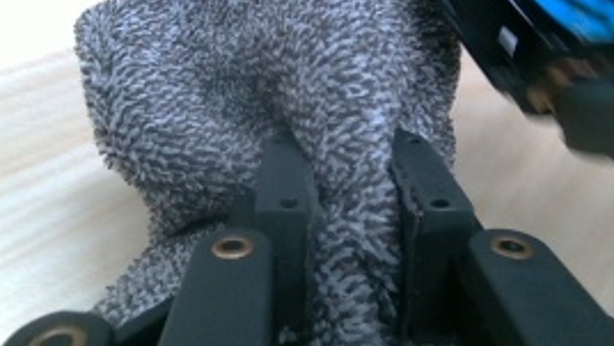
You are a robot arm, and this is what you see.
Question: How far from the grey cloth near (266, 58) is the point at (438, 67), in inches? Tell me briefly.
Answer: Straight-line distance, the point at (438, 67) to the grey cloth near (266, 58): 1.5 inches.

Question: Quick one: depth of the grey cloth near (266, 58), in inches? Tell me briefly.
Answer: From the lens, the grey cloth near (266, 58) is about 3.5 inches away.

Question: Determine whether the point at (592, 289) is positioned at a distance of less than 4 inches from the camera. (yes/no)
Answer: no

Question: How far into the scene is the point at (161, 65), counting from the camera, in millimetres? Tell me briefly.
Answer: From the viewpoint of this photo, the point at (161, 65) is 93 millimetres away.

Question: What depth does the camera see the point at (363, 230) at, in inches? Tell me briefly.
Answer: In this image, the depth of the point at (363, 230) is roughly 2.8 inches.

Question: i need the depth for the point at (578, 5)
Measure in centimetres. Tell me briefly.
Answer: Along the camera's viewing axis, the point at (578, 5) is 9.3 centimetres out.

